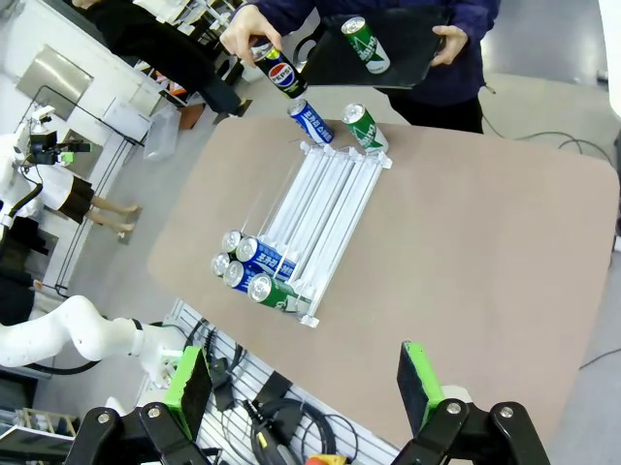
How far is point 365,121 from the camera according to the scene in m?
0.654

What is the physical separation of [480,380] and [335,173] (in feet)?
1.718

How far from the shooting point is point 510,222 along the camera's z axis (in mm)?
545

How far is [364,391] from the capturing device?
581mm

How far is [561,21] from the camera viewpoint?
4.838 ft

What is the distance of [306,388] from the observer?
0.641 m

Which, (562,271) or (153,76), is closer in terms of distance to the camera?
(562,271)

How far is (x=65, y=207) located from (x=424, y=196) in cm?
296.7

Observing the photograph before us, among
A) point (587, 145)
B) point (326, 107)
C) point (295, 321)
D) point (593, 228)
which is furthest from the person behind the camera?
point (326, 107)

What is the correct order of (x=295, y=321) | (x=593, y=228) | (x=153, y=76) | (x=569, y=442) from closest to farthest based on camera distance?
(x=593, y=228), (x=295, y=321), (x=569, y=442), (x=153, y=76)

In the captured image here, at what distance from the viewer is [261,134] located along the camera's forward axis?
3.317 ft

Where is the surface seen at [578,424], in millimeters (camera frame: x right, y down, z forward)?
(998, 689, 917)

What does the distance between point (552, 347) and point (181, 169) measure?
3.027 metres

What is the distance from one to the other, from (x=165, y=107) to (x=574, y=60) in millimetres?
3535

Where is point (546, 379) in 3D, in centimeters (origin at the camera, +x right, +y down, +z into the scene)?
(35.8, 21.1, 42.6)

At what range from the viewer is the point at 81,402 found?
2.798 m

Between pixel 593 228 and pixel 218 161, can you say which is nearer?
pixel 593 228

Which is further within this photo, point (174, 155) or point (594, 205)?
point (174, 155)

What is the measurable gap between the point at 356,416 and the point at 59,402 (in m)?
4.274

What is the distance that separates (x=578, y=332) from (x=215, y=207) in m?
0.930

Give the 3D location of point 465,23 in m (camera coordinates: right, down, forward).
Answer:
(0.301, -0.426, 0.556)

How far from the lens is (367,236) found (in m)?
0.691

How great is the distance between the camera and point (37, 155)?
68.2 centimetres
